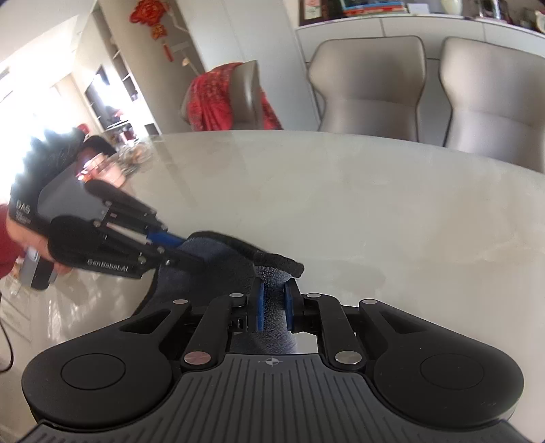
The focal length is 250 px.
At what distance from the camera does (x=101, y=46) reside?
2.009 meters

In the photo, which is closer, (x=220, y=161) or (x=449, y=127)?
(x=220, y=161)

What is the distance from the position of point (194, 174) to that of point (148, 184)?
0.458ft

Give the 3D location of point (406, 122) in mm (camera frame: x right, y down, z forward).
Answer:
(442, -351, 719)

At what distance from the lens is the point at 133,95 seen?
2.409 m

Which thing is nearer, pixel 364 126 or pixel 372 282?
pixel 372 282

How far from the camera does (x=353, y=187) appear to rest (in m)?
0.294

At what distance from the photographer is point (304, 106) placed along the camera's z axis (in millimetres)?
1252

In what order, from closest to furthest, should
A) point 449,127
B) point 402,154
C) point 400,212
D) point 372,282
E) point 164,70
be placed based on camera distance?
point 372,282
point 400,212
point 402,154
point 449,127
point 164,70

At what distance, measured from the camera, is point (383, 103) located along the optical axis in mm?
767

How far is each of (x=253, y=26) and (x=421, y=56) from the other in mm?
904

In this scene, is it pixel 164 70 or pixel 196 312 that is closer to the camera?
pixel 196 312

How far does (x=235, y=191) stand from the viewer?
37.3 centimetres

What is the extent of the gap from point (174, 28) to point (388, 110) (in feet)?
8.998

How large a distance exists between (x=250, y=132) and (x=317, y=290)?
42.6 centimetres

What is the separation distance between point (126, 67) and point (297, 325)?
3.270 metres

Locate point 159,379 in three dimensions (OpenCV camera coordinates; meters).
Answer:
(-0.027, 0.036, 0.048)

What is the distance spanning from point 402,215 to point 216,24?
60.96 inches

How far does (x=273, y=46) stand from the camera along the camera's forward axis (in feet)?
3.487

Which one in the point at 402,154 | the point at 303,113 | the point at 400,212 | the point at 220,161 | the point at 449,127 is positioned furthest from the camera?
the point at 303,113

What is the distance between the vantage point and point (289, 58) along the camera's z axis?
1.068m

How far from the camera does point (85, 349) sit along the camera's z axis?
5.1cm

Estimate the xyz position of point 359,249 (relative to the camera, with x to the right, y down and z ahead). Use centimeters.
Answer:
(7.9, 2.0, 22.9)
